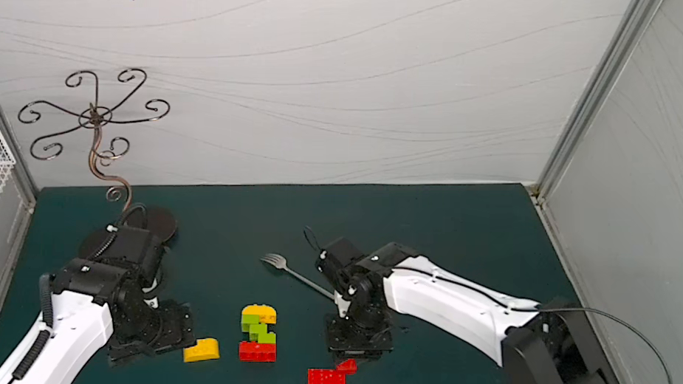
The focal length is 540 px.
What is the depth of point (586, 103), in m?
1.074
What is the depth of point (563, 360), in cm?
55.5
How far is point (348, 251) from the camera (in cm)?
78.0
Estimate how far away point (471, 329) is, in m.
0.577
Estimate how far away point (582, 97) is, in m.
1.089
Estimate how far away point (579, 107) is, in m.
1.094
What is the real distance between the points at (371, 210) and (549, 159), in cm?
41.3
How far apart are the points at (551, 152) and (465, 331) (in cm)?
80.8
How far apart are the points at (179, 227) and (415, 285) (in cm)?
64.3
